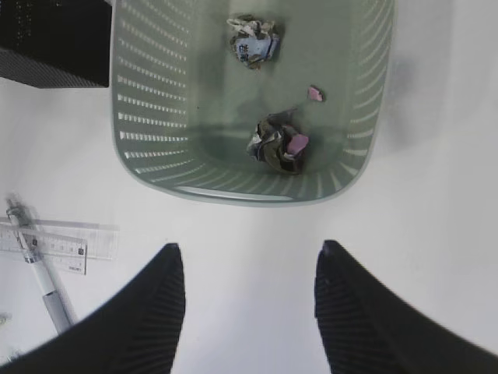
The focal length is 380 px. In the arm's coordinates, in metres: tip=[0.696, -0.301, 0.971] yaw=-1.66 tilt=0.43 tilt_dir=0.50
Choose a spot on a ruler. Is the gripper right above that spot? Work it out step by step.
Ruler: at (66, 252)
Spot straight below the gripper: (282, 209)
Offset right in the picture: about -0.202 m
Offset up in the picture: about -0.060 m
Picture right, in the arm's axes = (cos(yaw), sin(yaw)) = (cos(-1.66), sin(-1.66)) = (-0.089, -0.996)
Picture up, in the arm's axes = (-sin(yaw), cos(yaw)) = (0.996, -0.089)
Move = offset right * picture right + offset up * picture up = -0.202 * (-0.089, -0.996) + (-0.060) * (0.996, -0.089) = (-0.042, 0.207) m
Target = tip + move = (0.696, -0.301) + (-0.042, 0.207) = (0.654, -0.094) m
Distance to move = sqrt((-0.042)^2 + 0.207^2) = 0.211 m
Lined up (within 0.02 m)? 0.211 >= 0.02, so no
